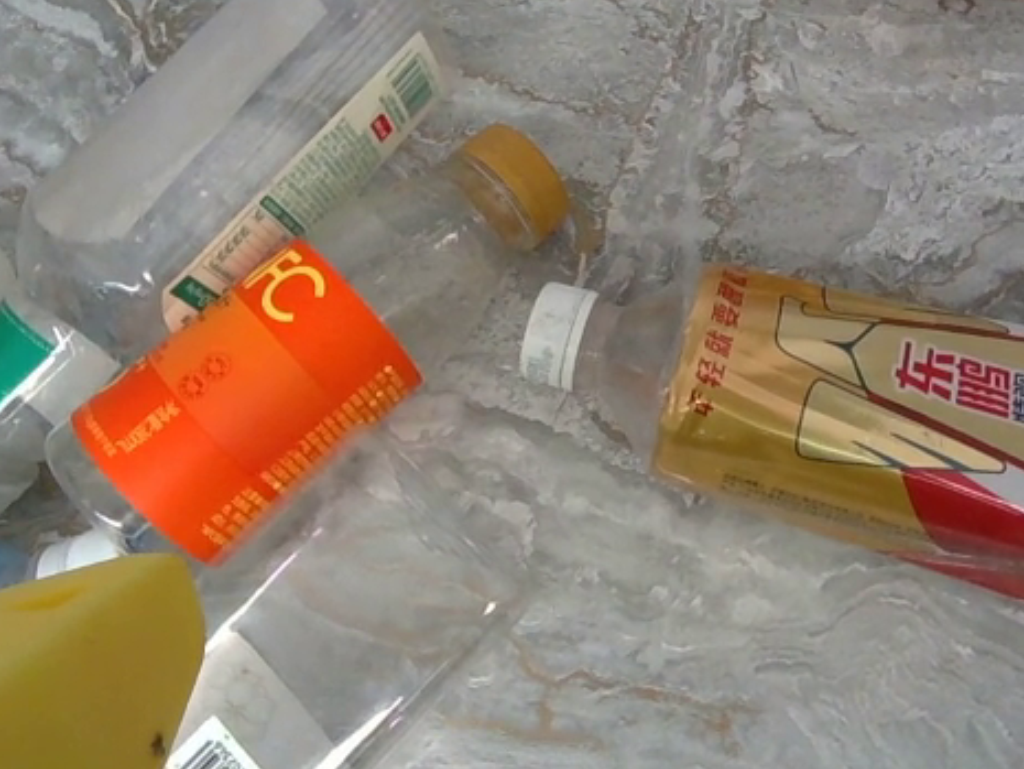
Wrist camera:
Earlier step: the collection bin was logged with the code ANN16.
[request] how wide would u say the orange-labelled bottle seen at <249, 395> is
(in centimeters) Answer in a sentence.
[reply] The width across the orange-labelled bottle seen at <249, 395> works out to 5.3 centimetres.
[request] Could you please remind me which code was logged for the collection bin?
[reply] ANN16
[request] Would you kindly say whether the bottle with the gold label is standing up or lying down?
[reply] The bottle with the gold label is lying on its side.
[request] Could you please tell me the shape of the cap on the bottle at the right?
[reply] Short and cylindrical
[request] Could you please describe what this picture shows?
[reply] Several clear plastic bottles with various labels lie on a grey, stone-patterned surface, with a yellow object at the lower left corner.
